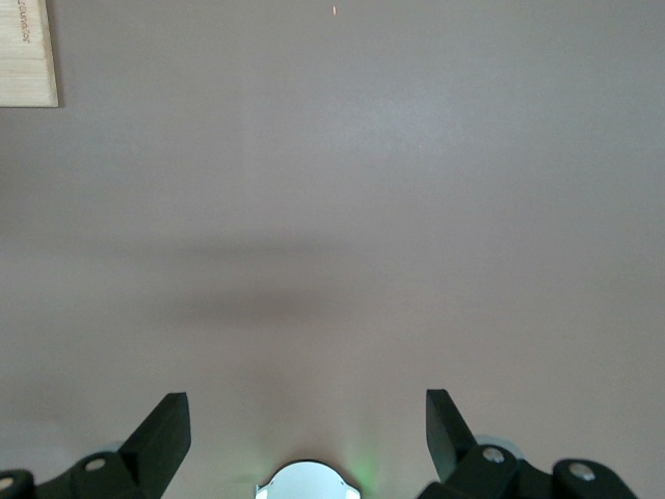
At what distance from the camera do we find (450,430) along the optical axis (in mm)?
118

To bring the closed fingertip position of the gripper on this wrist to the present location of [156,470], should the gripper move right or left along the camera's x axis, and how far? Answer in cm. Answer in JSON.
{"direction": "left", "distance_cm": 4.4}

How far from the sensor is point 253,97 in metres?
0.598

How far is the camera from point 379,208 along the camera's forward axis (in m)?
0.630

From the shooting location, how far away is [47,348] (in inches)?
26.69

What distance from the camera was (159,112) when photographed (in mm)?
602

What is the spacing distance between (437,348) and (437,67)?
0.444 metres

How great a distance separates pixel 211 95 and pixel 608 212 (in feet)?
2.102

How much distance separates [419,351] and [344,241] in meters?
0.227

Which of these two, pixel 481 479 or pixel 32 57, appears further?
pixel 32 57

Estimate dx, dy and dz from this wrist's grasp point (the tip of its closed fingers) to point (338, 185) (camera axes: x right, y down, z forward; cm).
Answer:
(1.6, -16.1, 45.9)

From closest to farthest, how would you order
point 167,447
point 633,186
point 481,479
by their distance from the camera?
point 481,479
point 167,447
point 633,186

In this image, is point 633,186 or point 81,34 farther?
point 633,186

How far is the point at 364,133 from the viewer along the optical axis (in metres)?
0.607

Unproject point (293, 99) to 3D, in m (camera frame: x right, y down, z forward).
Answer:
(-0.062, -0.226, 0.598)

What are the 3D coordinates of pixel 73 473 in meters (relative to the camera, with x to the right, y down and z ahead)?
(-0.066, 0.056, 0.101)

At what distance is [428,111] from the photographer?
23.65 inches

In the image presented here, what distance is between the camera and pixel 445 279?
65.2 cm

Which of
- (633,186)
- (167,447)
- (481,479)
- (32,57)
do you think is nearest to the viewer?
(481,479)

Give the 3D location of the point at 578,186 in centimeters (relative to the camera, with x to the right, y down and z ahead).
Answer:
(37.9, -10.1, 62.2)

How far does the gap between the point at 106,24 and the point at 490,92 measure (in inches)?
22.51

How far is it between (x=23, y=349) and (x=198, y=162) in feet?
1.466

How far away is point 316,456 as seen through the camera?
71.8cm

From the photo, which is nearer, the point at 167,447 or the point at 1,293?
the point at 167,447

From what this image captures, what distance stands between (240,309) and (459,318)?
14.28 inches

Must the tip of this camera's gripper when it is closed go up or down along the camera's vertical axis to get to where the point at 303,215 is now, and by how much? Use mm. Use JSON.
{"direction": "up", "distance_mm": 115}

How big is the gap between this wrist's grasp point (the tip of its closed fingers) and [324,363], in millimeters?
534
